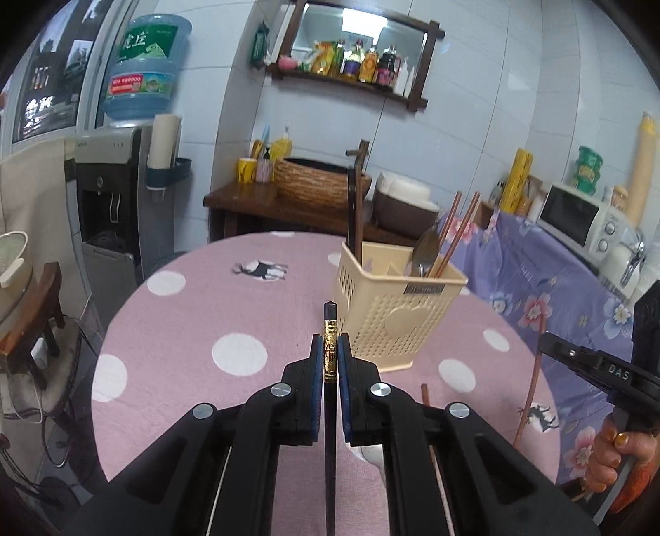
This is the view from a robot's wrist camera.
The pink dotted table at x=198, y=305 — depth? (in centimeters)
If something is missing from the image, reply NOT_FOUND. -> 34.3 centimetres
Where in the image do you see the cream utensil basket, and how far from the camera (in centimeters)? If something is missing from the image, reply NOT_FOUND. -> x=396, y=313, 25.4 centimetres
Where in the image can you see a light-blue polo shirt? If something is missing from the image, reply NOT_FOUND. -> NOT_FOUND
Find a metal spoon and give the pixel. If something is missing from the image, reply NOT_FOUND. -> x=425, y=252
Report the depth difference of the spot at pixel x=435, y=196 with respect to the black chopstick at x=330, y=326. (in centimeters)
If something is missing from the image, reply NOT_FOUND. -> 110.8 centimetres
